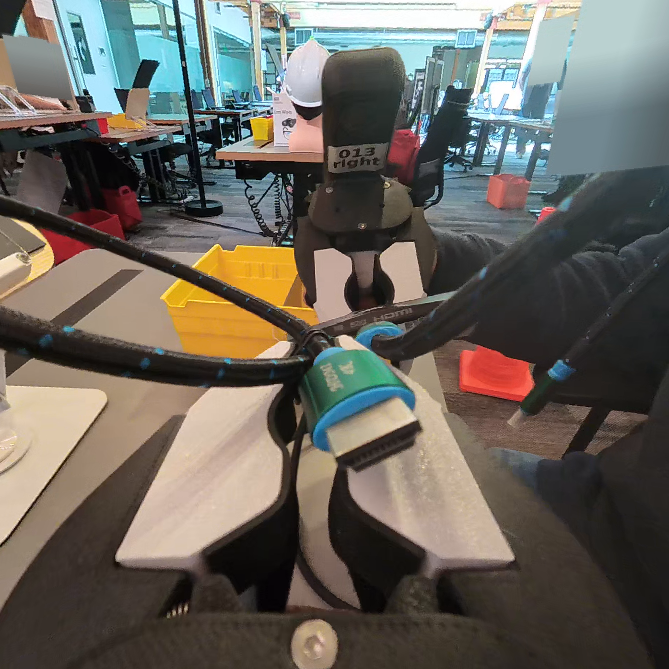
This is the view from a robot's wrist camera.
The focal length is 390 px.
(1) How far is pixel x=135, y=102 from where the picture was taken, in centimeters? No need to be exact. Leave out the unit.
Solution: 338
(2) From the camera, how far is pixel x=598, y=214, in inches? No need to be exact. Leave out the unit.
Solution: 3
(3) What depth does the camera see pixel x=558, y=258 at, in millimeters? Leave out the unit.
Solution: 82
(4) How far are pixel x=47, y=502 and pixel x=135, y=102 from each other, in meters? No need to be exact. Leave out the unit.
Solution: 3.92
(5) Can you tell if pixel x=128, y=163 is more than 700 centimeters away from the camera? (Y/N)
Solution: N
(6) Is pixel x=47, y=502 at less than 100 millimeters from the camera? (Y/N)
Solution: N
